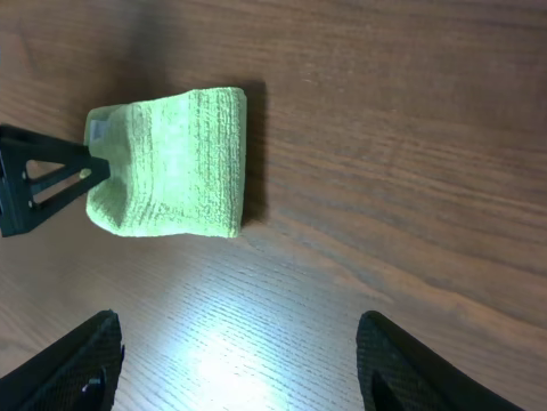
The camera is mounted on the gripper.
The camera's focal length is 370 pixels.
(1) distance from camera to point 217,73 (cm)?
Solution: 32.0 cm.
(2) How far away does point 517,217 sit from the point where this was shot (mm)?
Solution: 246 mm.
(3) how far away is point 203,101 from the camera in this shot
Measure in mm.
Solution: 277 mm.
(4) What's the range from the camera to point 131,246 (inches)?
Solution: 13.1 in.
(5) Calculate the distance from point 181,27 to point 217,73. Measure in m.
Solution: 0.063 m.
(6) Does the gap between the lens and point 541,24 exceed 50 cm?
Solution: No.
